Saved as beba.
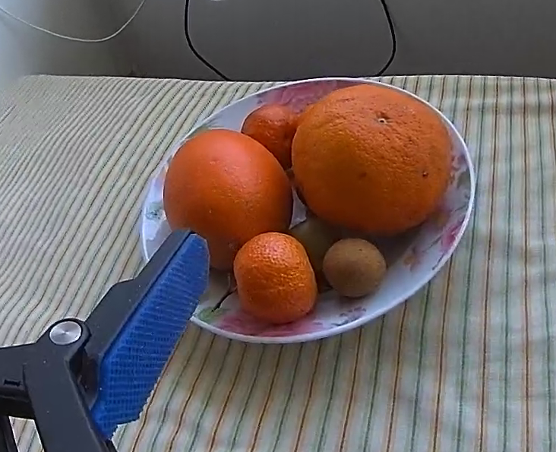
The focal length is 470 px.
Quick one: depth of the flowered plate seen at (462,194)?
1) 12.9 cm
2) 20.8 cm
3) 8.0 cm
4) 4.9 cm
2
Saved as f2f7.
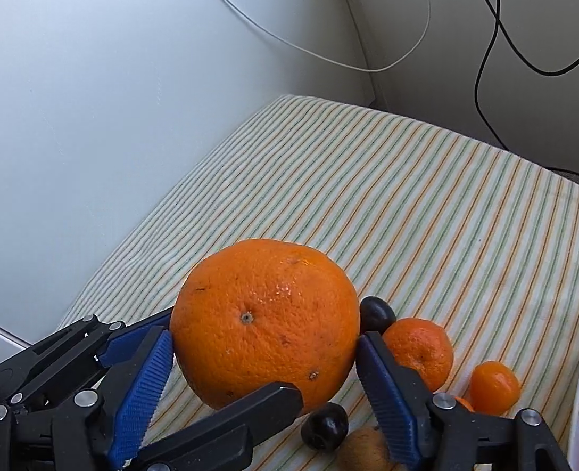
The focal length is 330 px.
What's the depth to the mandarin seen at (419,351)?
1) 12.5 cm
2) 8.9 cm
1
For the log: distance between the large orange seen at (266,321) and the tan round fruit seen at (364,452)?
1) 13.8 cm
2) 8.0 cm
2
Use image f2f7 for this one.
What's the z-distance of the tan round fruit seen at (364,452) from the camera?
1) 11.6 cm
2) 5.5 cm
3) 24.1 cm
1
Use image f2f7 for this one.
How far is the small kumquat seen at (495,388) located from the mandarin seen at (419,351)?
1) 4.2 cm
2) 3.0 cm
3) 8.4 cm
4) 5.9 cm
1
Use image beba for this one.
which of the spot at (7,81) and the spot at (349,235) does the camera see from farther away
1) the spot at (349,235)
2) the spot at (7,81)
2
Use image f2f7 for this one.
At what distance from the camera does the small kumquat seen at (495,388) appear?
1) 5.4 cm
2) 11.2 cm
2
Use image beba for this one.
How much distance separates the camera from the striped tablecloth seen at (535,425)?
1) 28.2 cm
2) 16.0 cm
2
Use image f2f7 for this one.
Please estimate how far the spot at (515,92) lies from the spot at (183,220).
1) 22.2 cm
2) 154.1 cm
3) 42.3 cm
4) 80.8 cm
3
